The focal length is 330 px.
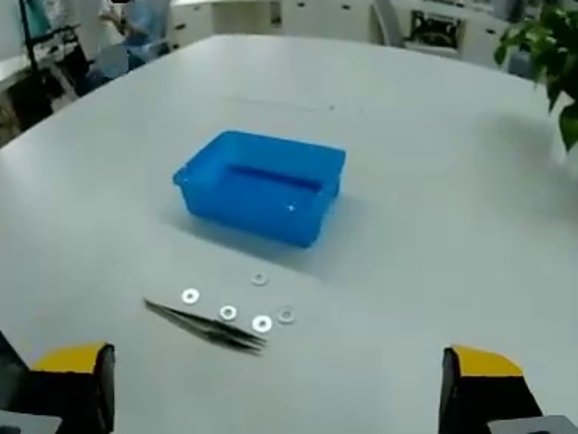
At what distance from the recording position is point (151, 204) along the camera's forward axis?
397mm

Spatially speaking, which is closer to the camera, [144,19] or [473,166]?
[473,166]

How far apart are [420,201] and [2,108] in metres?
3.199

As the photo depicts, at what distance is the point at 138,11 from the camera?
172.5cm

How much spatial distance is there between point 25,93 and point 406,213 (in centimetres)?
279.4

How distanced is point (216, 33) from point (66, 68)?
159.6 cm

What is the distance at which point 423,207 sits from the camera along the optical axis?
14.88 inches

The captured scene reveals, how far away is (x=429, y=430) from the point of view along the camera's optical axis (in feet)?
0.645

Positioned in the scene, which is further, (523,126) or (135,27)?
(135,27)

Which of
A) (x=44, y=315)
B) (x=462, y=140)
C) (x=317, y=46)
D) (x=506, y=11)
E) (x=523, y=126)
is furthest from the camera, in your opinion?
(x=506, y=11)

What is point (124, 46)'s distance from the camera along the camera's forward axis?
6.249 feet

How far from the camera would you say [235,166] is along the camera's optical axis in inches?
17.26

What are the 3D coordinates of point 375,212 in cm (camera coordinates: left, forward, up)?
(-10.0, 37.5, 0.4)

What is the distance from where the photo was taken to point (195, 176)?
385mm

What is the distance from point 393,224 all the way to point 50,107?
2.481 meters

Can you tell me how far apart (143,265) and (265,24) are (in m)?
3.951

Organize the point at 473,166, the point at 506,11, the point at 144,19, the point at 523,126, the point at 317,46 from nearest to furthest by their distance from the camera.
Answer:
1. the point at 473,166
2. the point at 523,126
3. the point at 317,46
4. the point at 144,19
5. the point at 506,11

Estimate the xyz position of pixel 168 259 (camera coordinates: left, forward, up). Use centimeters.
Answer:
(12.6, 33.0, -4.6)

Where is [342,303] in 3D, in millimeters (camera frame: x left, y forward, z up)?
(-48, 290, -78)

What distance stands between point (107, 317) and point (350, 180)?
1.066 ft

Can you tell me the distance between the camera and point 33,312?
10.54 inches

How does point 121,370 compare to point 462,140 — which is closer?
point 121,370

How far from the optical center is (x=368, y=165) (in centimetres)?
44.3
